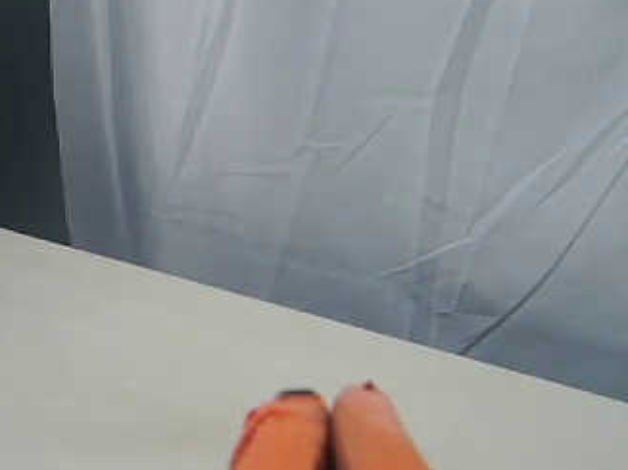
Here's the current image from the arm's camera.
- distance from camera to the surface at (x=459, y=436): 60.7 cm
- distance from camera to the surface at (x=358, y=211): 77.9 cm
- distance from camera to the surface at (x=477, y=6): 72.0 cm
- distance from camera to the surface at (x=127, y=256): 82.5 cm
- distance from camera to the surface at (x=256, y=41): 73.6 cm
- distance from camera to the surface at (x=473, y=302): 80.1 cm
